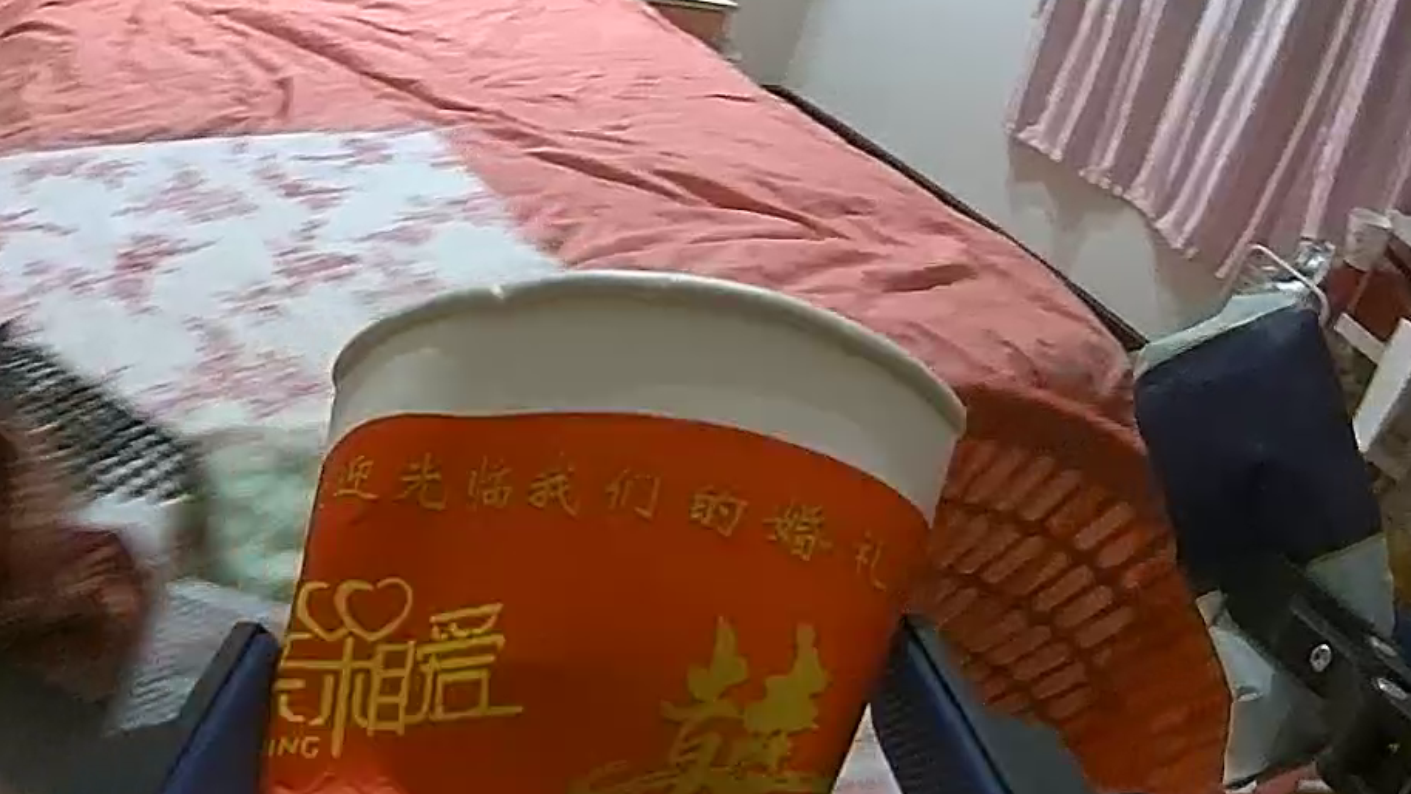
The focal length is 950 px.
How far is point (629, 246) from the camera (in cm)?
103.6
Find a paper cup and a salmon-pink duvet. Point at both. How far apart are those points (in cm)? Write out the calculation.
Paper cup: at (619, 533), depth ≈ 9.9 cm
Salmon-pink duvet: at (629, 149), depth ≈ 131.8 cm
Offset in the image plane ≈ 38.3 cm
Depth offset = 131.8 − 9.9 = 121.9 cm
Distance = √(offset in the image plane² + depth offset²) = √(38.3² + 121.9²) = 127.8 cm
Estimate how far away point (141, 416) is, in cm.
25.2
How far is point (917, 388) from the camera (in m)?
0.109
